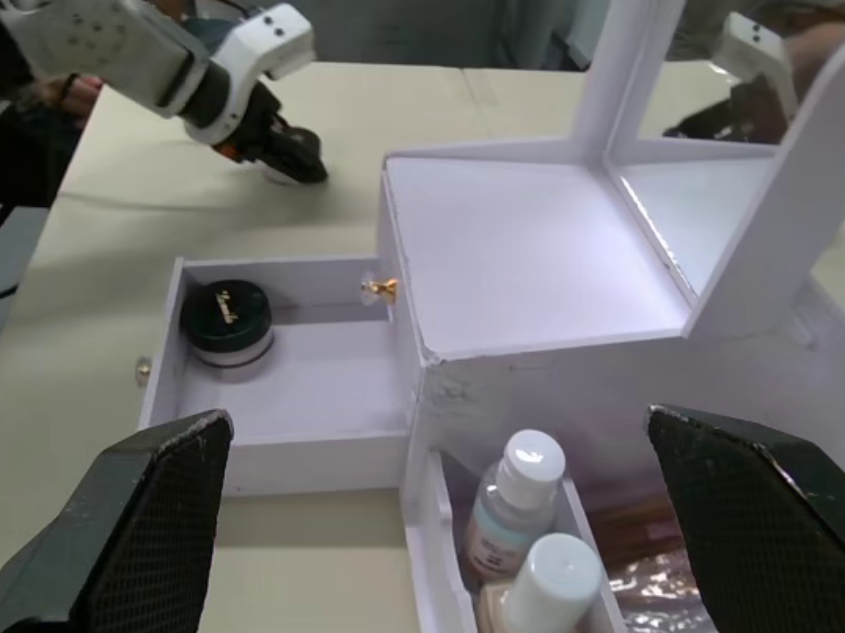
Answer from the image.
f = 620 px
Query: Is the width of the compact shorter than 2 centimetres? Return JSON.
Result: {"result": false}
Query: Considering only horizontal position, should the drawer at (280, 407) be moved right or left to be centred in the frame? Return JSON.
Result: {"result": "right"}
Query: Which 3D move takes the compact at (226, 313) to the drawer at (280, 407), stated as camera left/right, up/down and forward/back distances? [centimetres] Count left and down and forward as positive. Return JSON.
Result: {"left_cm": -3.3, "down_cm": 5.6, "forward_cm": -0.4}
